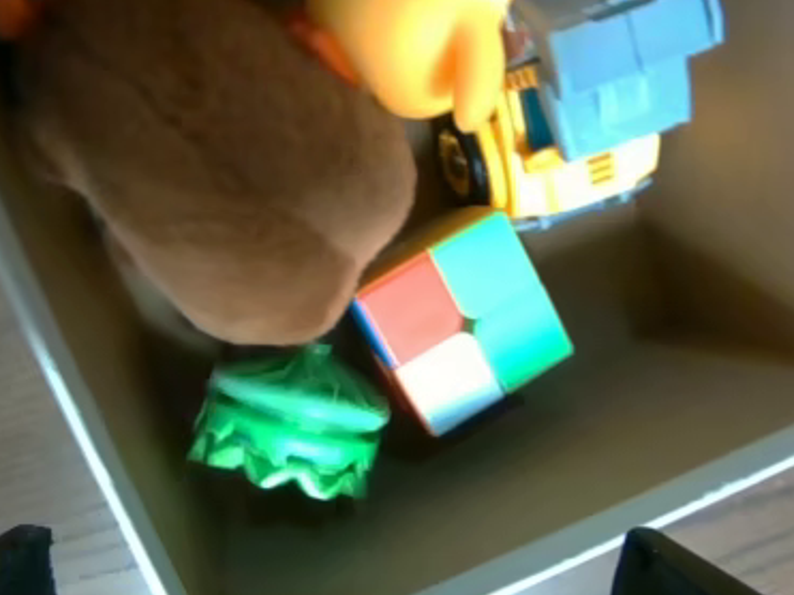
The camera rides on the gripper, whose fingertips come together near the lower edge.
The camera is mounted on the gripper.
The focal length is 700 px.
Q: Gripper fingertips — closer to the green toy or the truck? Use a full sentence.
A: Looking at the green toy and the truck, the one closer to the robot's fingers is the green toy.
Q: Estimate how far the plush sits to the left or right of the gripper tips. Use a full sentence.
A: Taken left-right from the claw, the plush is located 0.8 inches left.
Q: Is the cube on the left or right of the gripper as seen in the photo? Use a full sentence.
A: From the hand's current position, the cube is to the right.
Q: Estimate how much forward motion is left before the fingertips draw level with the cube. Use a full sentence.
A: To be level with the cube, the gripper must still advance 4.1 inches.
